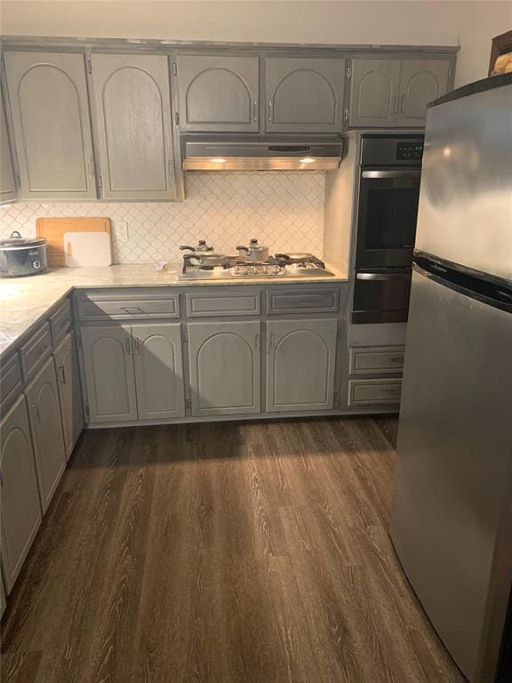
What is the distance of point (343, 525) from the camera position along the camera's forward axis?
229 centimetres

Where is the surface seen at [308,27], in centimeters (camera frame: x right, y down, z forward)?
(33, -196, 313)

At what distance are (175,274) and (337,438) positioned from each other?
1413mm

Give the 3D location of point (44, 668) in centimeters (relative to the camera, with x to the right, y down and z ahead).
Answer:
(-68, 106, 162)

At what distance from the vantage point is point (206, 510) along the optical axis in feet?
7.80

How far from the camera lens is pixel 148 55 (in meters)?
2.82

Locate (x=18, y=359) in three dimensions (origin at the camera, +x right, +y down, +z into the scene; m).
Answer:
(-0.93, 0.07, 1.95)

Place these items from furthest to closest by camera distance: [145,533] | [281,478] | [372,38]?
[372,38] → [281,478] → [145,533]

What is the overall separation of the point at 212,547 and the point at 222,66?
2.56 meters

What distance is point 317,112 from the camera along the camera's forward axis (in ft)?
9.79

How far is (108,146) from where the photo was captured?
2.94 meters

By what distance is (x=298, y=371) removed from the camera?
10.3 ft

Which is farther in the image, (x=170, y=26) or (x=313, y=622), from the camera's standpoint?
(x=170, y=26)

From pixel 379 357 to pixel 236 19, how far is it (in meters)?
2.26

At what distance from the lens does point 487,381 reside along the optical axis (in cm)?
136

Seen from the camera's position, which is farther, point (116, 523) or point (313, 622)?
point (116, 523)

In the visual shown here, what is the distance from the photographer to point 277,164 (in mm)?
3012

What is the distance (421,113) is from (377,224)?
80 centimetres

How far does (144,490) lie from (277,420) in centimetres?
105

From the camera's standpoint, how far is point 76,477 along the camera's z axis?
8.68 ft

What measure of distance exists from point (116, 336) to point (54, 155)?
1.12 metres

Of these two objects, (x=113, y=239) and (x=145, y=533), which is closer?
(x=145, y=533)

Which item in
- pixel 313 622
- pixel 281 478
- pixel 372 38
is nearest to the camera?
pixel 313 622
